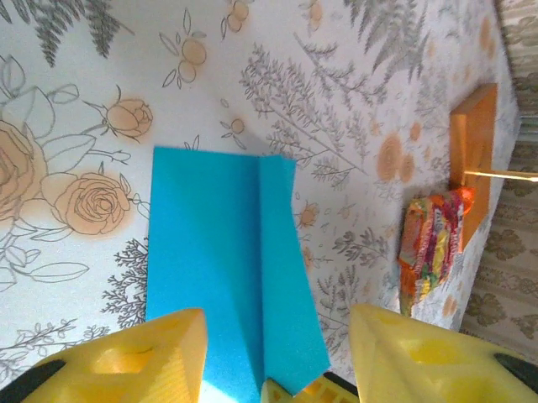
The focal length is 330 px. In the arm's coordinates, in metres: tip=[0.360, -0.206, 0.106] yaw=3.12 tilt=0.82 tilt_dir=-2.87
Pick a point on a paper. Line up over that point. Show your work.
Paper: at (222, 252)
Spot straight below the gripper: (141, 244)
Gap right in the image ≈ 0.042 m
Gap up in the image ≈ -0.015 m
Image right, in the arm's axes = (cos(yaw), sin(yaw)) = (cos(3.12), sin(3.12)) = (-1.000, 0.022)
Image up, in the arm's axes = (-sin(yaw), cos(yaw)) = (-0.022, -1.000)
Move = gap right × image right + gap up × image up = 0.042 × (-1.000, 0.022) + (-0.015) × (-0.022, -1.000) = (-0.042, 0.016) m
New position = tip + move = (0.360, -0.206) + (-0.042, 0.016) = (0.318, -0.190) m
Distance to move = √((-0.042)² + 0.016²) = 0.045 m
Lined up before moving (within 0.02 m)? 0.045 ≥ 0.02, so no
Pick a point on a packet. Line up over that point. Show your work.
Packet: at (428, 243)
Spot straight below the gripper: (141, 244)
Gap right in the image ≈ 0.287 m
Gap up in the image ≈ -0.073 m
Image right, in the arm's axes = (cos(yaw), sin(yaw)) = (cos(3.12), sin(3.12)) = (-1.000, 0.022)
Image up, in the arm's axes = (-sin(yaw), cos(yaw)) = (-0.022, -1.000)
Move = gap right × image right + gap up × image up = 0.287 × (-1.000, 0.022) + (-0.073) × (-0.022, -1.000) = (-0.285, 0.079) m
New position = tip + move = (0.360, -0.206) + (-0.285, 0.079) = (0.075, -0.127) m
Distance to move = √((-0.285)² + 0.079²) = 0.296 m
Lined up before moving (within 0.02 m)? 0.296 ≥ 0.02, so no
